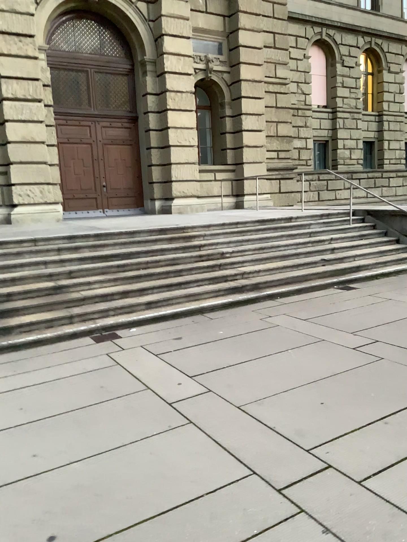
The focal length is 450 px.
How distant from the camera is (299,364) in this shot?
4273mm

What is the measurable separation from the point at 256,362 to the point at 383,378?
1161 millimetres

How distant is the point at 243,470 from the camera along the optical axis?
263 centimetres

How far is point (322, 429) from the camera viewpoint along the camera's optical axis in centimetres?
305

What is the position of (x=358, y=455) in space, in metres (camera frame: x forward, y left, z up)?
(2.73, -0.94, -1.15)

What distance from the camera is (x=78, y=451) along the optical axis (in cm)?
294

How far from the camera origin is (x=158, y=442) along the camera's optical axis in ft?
9.82

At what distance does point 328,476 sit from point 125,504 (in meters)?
1.13

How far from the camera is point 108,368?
4438 mm

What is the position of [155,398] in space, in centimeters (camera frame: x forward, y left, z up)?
(369, 39, -109)

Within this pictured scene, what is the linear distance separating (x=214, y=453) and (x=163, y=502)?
0.52 meters

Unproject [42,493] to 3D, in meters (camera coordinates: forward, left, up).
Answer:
(2.54, 0.90, -1.29)

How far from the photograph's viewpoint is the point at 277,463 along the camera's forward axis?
2.68m

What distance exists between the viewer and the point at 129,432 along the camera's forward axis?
3.15 metres

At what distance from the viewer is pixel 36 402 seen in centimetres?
374
